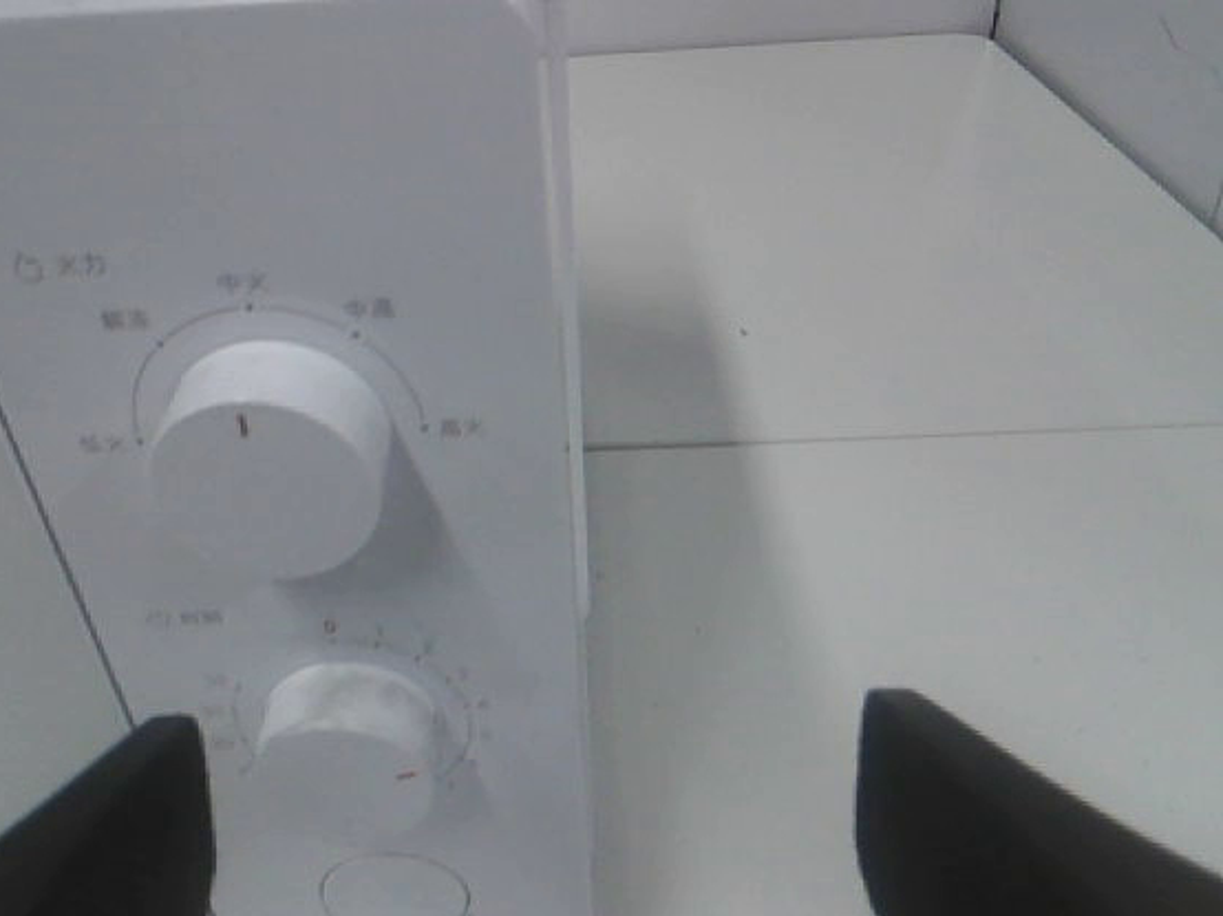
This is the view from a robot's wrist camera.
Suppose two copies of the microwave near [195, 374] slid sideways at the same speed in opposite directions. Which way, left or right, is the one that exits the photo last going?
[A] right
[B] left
A
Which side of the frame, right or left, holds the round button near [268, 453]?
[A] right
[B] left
B
